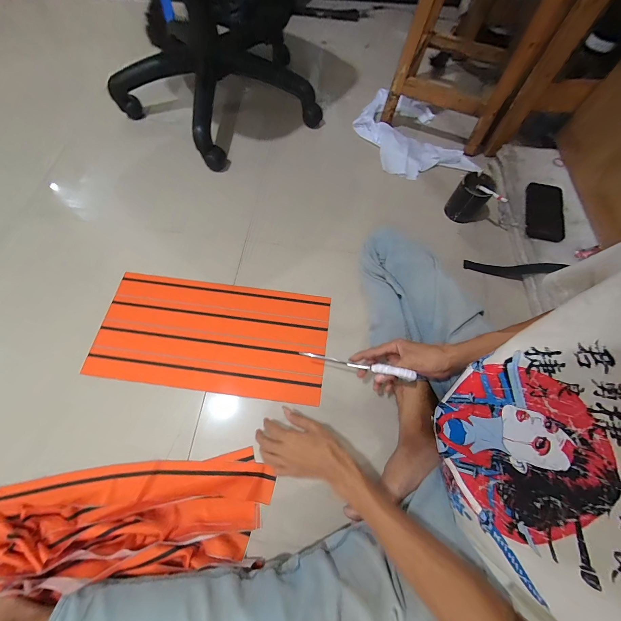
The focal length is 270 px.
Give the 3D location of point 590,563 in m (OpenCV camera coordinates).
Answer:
(0.214, 0.193, 0.204)

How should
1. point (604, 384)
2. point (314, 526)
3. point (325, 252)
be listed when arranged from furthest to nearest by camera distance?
point (325, 252)
point (314, 526)
point (604, 384)

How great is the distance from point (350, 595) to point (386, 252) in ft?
1.747

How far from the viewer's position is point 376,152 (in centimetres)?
81.8

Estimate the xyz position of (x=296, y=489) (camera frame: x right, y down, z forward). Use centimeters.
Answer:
(-2.5, 33.2, 49.6)

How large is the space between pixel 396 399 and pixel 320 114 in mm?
854

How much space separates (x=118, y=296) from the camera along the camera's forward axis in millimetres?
612

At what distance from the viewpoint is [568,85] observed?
704mm

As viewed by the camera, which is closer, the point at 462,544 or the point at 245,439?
the point at 462,544

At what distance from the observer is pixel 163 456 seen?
0.494 meters

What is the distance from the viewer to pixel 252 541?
1.465 feet

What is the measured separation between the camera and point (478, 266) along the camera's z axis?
675 mm

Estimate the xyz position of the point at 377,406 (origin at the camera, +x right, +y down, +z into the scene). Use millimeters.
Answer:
(133, 192, 532)

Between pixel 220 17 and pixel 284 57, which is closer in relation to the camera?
pixel 284 57

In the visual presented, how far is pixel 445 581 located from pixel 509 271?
0.636 meters

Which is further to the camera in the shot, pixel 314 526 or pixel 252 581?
pixel 314 526

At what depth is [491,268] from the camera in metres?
0.669

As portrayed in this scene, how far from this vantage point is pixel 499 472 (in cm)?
29.6

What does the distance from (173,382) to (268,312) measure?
0.787ft

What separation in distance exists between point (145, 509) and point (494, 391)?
565mm

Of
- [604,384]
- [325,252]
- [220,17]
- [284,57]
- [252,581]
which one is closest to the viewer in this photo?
[604,384]

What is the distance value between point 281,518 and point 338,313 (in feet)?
1.338

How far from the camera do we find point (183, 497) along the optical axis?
18.08 inches
